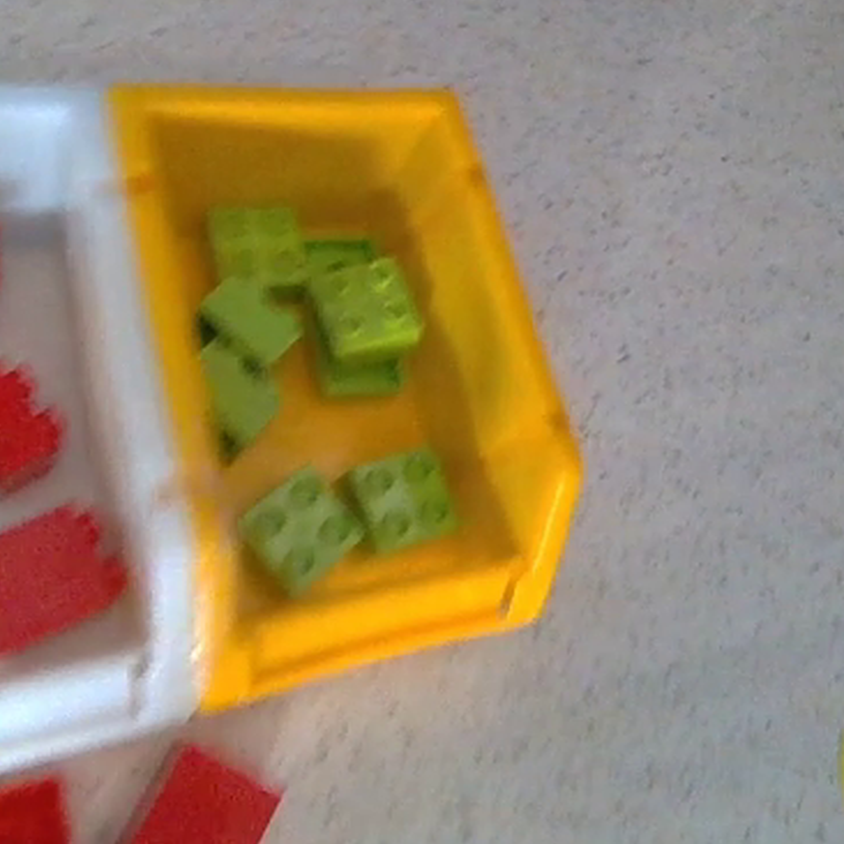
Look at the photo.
[request] Along the approach axis only, how far from the fingertips to the yellow bin at (522,409)?
(A) 10.0 centimetres (B) 5.4 centimetres (C) 18.5 centimetres
[reply] (C) 18.5 centimetres
[request] What's the approach-axis offset to the white bin at (137,501) from the fingertips?
(A) 19.6 centimetres (B) 12.6 centimetres
[reply] (B) 12.6 centimetres
[request] Where is the yellow bin at (522,409) left-right relative to the gripper fingers, and how far?
(A) 3.9 centimetres to the right (B) 3.9 centimetres to the left
[reply] (A) 3.9 centimetres to the right
[request] Is the robot's tool lined up with the white bin at (137,501), allowing 4 centimetres of error?
(A) Yes (B) No
[reply] (B) No
